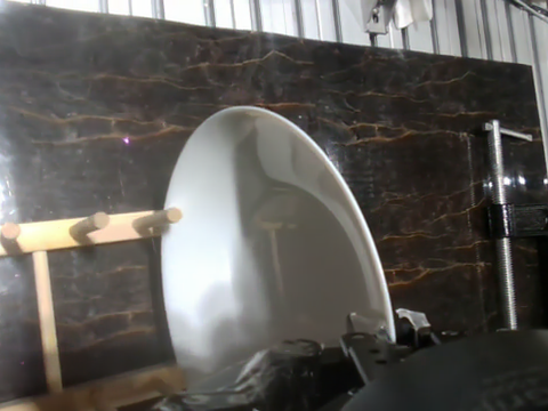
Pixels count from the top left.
Operator: Depth of the surface at (378,118) from the viewer? (in millimeters) Return JSON.
Robot: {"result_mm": 528}
Operator: how far away is the surface at (239,98) from the camera in this shot
(in millimeters) Return JSON.
Robot: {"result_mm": 456}
Operator: Distance of the surface at (378,104) from the lens? (in millimeters) Return JSON.
Robot: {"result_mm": 530}
Operator: From where this photo was taken, how far away is the surface at (200,71)? (in millimeters) Return JSON.
Robot: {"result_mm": 442}
